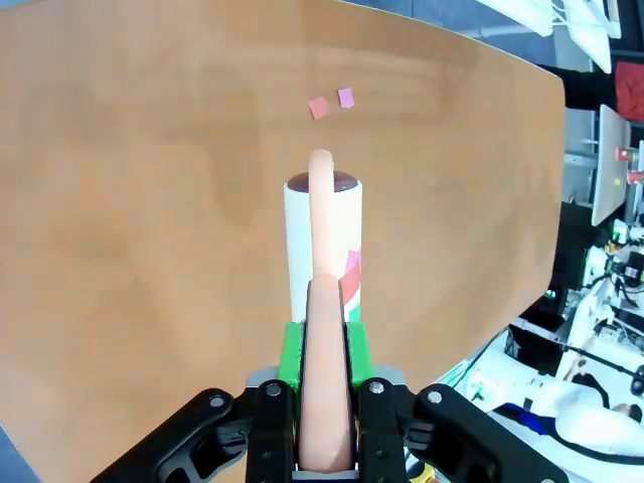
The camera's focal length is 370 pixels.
Q: The white lint roller at (x=322, y=236) closer than 400 millimetres to the lens?
A: yep
Q: The spot at pixel (x=156, y=341) closer than 100 millimetres to the lens?
A: nope
Q: The spot at pixel (x=41, y=379) closer than 150 millimetres to the lens?
A: nope
Q: The spot at pixel (x=519, y=126) closer than 400 millimetres to the lens?
A: nope
Q: The spot at pixel (x=629, y=145) closer than 4000 millimetres to the lens?
A: yep
Q: The spot at pixel (x=79, y=25) closer than 100 millimetres to the lens?
A: nope
